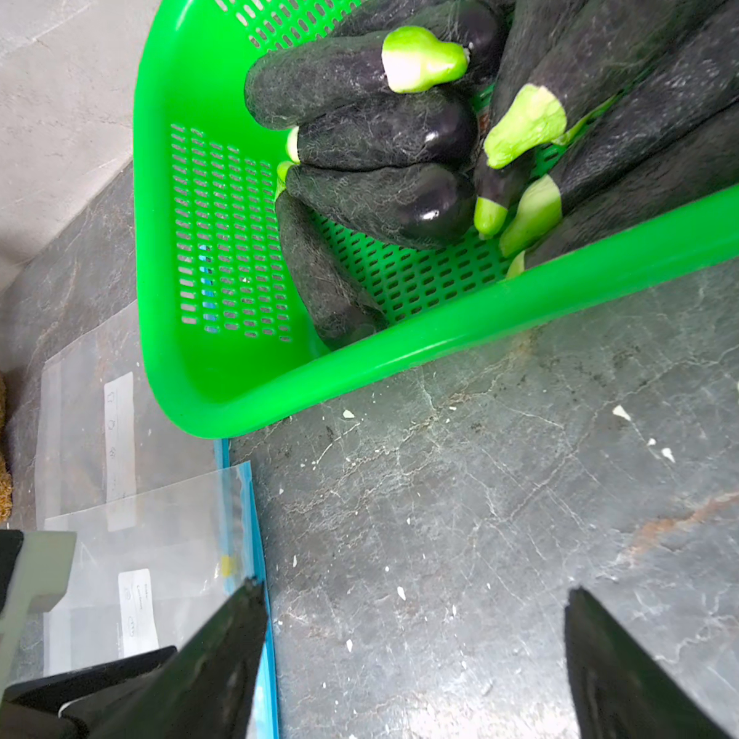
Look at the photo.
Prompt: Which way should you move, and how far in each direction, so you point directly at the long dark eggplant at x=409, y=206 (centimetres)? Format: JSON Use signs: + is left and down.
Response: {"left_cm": 0.6, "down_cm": -6.4}

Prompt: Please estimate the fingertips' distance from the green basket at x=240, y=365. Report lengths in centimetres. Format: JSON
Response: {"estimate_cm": 19.1}

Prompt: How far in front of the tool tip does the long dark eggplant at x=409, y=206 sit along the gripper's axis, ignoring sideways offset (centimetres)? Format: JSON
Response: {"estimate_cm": 15.8}

